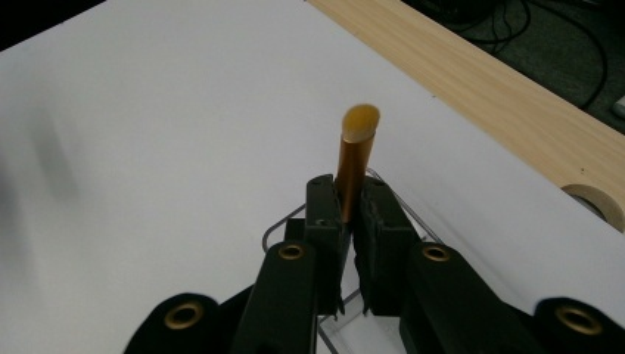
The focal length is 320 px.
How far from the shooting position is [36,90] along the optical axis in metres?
0.37

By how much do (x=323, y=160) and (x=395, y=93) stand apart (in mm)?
97

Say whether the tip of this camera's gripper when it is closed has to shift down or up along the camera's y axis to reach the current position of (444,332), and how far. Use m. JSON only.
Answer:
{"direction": "down", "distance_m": 0.019}

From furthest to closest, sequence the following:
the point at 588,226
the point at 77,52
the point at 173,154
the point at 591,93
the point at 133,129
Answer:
the point at 591,93
the point at 77,52
the point at 133,129
the point at 173,154
the point at 588,226

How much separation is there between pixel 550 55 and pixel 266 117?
4.170 ft

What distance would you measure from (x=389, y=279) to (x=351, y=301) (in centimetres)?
15.1

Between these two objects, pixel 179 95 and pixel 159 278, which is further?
pixel 179 95

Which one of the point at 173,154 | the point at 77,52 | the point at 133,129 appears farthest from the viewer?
the point at 77,52

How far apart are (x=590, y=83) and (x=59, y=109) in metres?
1.41

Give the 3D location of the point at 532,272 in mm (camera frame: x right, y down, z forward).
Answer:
(149, 64, 215)

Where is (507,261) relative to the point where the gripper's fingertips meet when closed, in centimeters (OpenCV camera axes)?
(12.6, 5.2, 10.7)

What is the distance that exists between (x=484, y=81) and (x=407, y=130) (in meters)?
0.11

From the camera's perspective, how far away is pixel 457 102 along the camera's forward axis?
0.31m

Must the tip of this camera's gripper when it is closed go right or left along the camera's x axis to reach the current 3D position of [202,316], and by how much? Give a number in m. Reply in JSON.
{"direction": "left", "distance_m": 0.029}

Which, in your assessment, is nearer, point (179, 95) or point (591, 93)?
point (179, 95)

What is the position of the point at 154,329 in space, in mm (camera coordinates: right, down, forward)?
(-27, 26, 54)

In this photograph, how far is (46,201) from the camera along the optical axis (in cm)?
29.3

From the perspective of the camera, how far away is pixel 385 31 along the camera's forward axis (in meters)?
0.37

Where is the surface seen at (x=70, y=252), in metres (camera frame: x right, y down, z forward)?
(-0.202, 0.063, 0.265)

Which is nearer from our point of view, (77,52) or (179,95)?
(179,95)

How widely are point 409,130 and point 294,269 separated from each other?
0.780 ft

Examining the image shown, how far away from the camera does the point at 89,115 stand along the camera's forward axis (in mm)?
337

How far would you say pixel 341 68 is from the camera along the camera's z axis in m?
0.32

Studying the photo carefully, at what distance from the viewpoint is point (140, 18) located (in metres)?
0.41

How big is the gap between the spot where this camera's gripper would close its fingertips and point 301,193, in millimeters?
151

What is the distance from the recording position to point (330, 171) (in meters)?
0.27

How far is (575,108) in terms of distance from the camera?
292 millimetres
